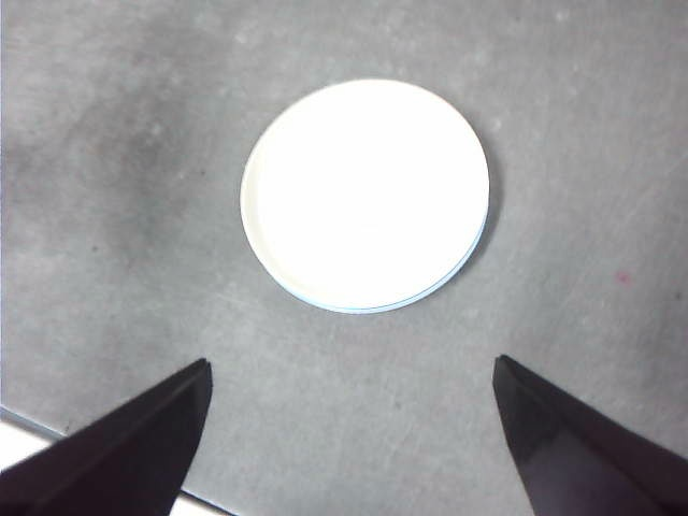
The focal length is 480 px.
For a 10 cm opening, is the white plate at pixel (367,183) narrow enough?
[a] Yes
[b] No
[b]
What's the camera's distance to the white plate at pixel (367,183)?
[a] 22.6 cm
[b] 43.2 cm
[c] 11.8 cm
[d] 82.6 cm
[b]
